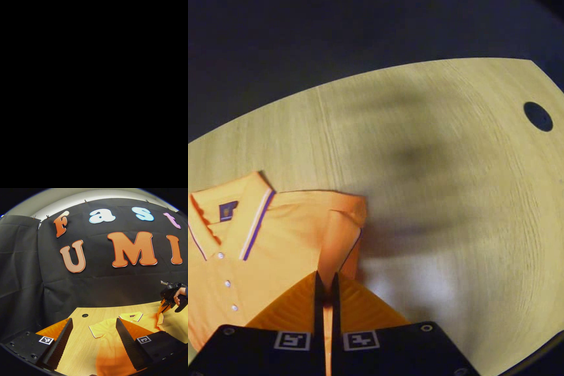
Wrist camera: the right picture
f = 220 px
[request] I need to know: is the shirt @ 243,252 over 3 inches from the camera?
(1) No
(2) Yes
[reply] 2
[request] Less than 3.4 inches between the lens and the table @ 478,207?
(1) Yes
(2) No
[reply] 2
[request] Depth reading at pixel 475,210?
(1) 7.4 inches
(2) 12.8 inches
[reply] 1
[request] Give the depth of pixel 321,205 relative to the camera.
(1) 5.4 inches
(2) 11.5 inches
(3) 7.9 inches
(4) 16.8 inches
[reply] 3
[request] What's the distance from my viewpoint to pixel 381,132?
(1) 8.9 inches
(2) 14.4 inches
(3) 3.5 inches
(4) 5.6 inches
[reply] 1
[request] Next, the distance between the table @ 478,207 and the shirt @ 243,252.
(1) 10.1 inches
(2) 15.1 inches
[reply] 1
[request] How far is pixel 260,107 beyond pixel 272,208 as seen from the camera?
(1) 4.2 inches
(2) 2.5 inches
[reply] 2
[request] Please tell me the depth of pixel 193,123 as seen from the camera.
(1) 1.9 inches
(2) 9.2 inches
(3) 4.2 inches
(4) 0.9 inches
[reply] 2
